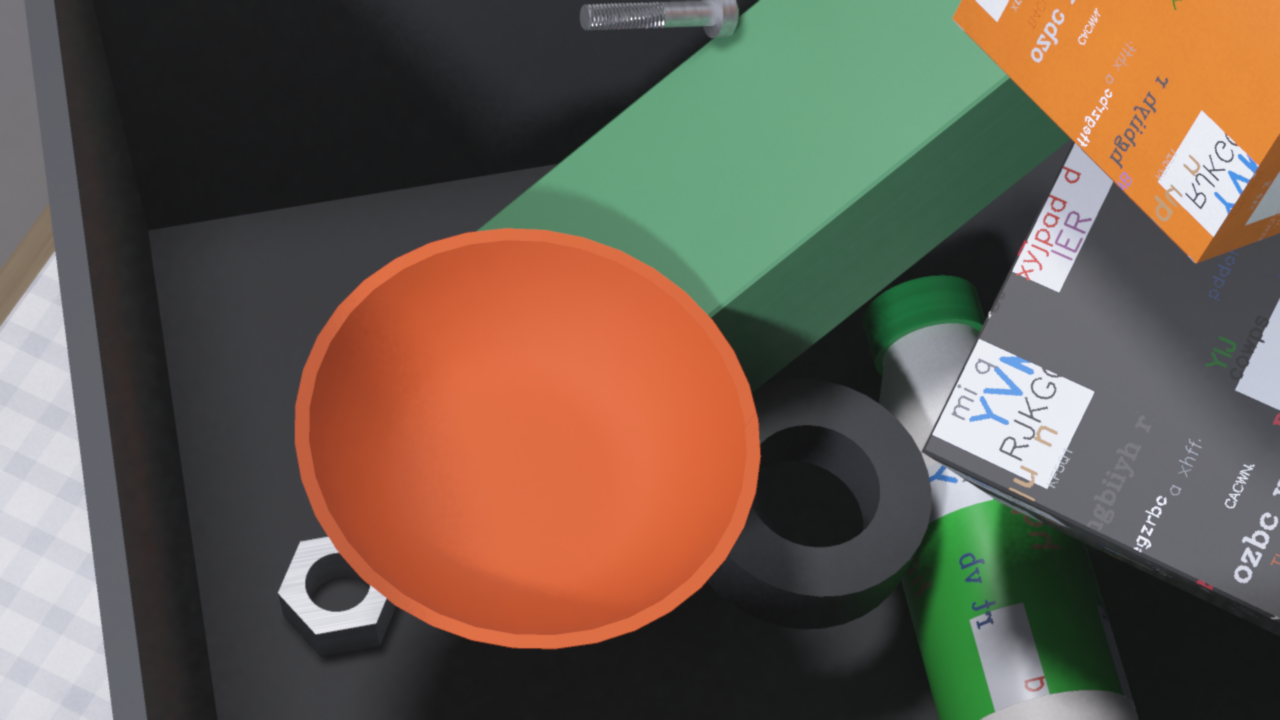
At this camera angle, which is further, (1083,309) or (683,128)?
(683,128)

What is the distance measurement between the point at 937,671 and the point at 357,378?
16.0 centimetres

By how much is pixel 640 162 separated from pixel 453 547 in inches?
4.08

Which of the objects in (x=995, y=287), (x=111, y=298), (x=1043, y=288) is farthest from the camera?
(x=995, y=287)

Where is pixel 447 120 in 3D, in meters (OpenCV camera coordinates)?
(-0.050, -0.063, 0.810)

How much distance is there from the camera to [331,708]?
75.7cm

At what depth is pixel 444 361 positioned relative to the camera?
2.261 ft

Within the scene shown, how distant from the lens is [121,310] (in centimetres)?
64.5

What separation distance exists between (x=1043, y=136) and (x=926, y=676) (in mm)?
142

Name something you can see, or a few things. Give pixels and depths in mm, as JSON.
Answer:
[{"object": "bolt", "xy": [664, 15], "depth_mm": 702}]

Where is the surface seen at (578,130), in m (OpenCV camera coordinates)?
(-0.016, -0.061, 0.826)

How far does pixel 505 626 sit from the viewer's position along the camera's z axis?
0.65m

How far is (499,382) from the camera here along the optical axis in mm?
691

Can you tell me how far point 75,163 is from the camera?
57.8cm

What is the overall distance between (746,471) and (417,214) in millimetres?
195

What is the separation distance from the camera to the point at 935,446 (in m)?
0.66

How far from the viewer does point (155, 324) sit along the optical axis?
77.9cm

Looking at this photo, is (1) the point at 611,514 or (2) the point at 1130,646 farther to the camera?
(2) the point at 1130,646
